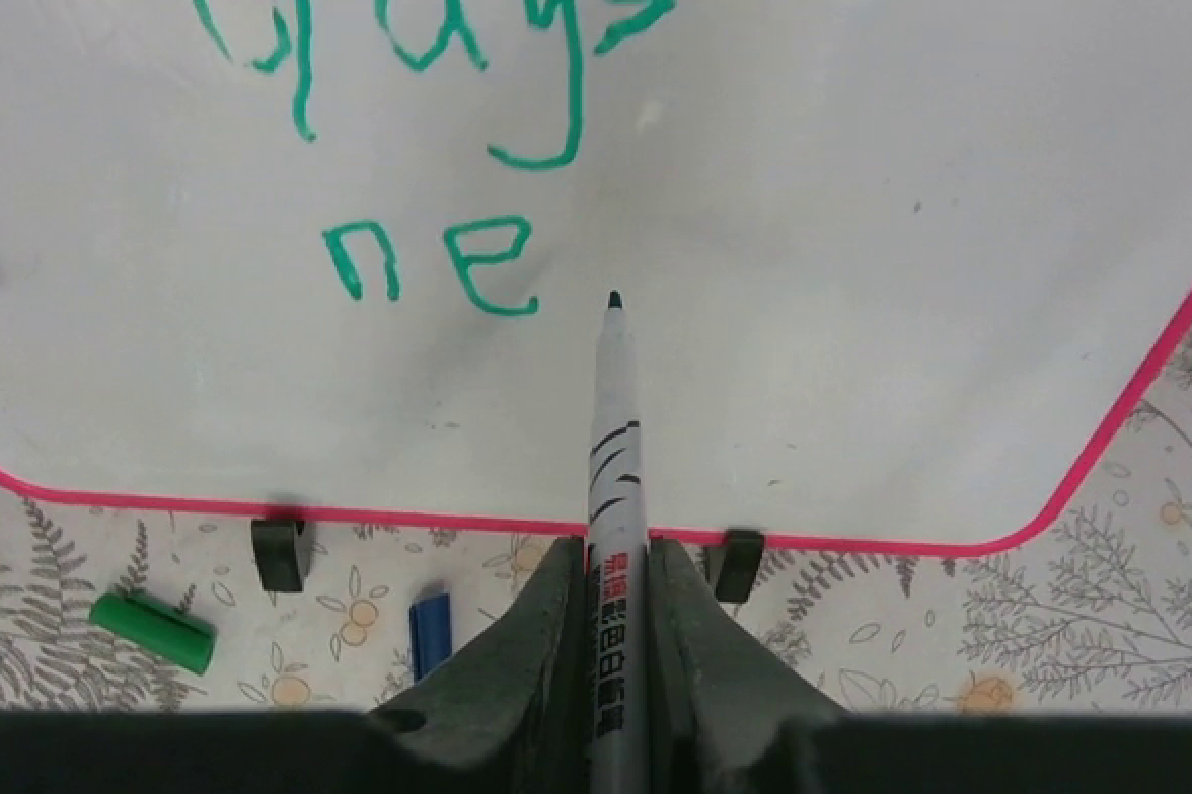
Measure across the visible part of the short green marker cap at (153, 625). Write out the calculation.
Real size ~ 4.2 cm
Endpoints: (98, 599), (212, 653)
Size in pixels = sqrt((212 - 98)**2 + (653 - 599)**2) = 126 px
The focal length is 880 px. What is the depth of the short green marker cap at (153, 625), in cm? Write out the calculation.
Distance = focal length * real size / size in pixels = 880 * 4.2 / 126 = 29.3 cm
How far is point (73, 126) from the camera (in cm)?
19.2
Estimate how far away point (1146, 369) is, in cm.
24.5
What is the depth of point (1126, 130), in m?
0.195
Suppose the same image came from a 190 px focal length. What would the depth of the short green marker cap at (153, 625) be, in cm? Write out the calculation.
Distance = focal length * real size / size in pixels = 190 * 4.2 / 126 = 6.3 cm
